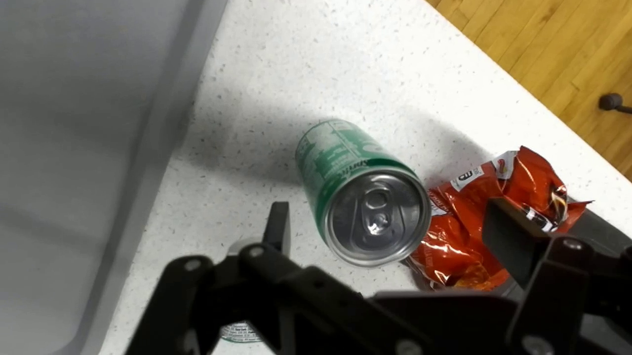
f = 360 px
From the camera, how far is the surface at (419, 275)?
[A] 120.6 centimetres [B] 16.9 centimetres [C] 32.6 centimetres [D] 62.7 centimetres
[C] 32.6 centimetres
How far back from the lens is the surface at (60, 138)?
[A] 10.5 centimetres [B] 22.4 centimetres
[B] 22.4 centimetres
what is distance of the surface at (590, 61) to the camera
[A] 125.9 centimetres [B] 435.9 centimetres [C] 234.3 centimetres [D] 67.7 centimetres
[A] 125.9 centimetres
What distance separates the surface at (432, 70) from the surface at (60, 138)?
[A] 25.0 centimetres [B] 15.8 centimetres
[A] 25.0 centimetres
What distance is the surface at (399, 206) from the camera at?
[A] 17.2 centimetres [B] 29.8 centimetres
[A] 17.2 centimetres
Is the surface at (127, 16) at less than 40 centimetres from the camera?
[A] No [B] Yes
[B] Yes
